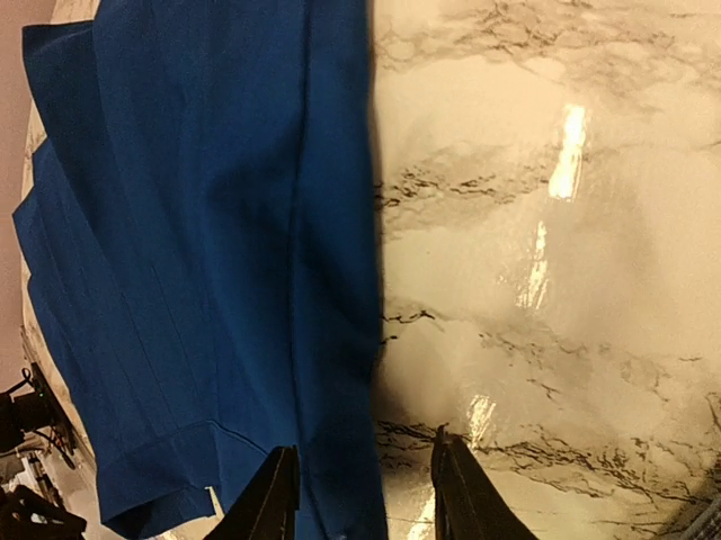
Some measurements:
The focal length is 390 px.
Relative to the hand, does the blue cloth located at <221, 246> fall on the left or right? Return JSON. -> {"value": "left"}
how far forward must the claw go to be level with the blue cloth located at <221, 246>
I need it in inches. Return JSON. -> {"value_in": 2.9}
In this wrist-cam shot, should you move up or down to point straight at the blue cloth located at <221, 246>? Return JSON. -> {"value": "up"}
